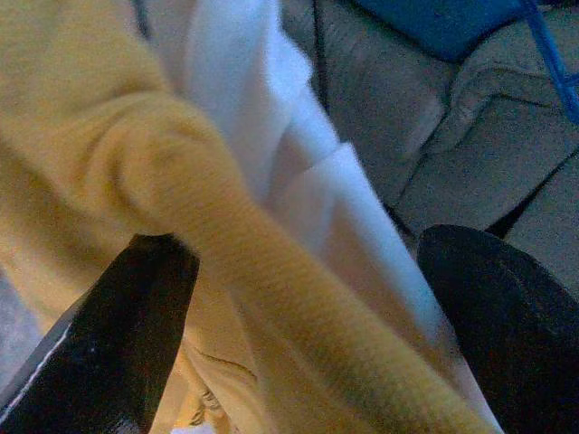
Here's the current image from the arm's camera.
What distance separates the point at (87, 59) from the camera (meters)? Depth: 0.061 m.
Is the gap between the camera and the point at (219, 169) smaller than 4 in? yes
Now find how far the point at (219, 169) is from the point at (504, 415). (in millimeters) That's roughly 67 mm.
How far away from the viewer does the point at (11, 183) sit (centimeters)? About 8.0 cm.
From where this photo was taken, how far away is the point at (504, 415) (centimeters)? Around 6.6 cm.
